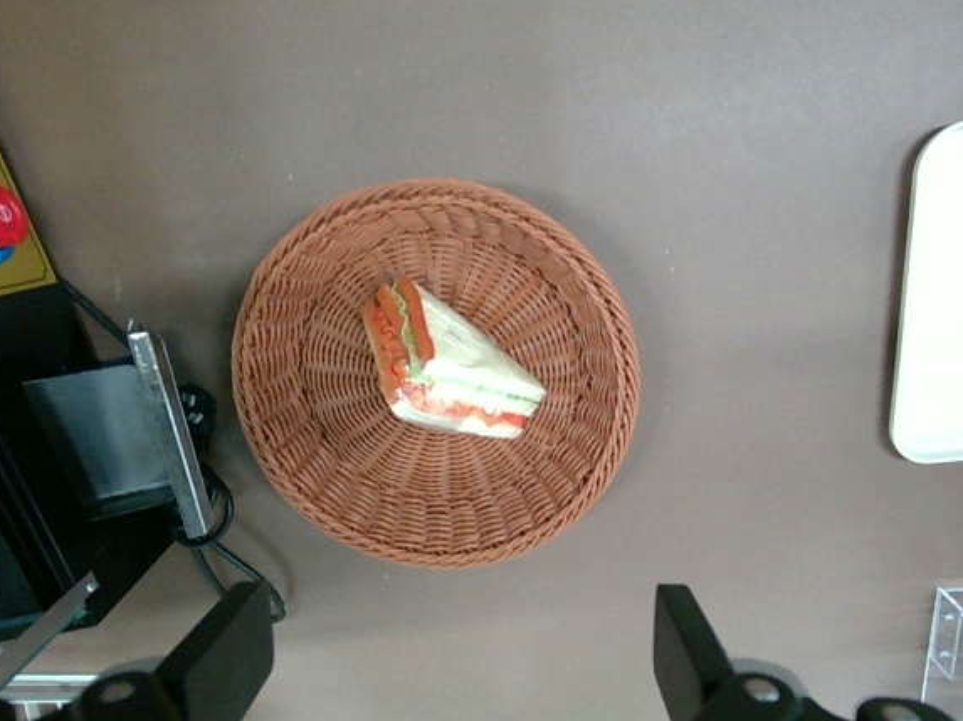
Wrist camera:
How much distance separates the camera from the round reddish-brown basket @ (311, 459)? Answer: It's 51.6 centimeters away.
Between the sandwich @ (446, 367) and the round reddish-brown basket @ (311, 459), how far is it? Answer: Close to 18.7 centimeters.
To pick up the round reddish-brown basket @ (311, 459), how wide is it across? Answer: Around 29.2 centimeters across.
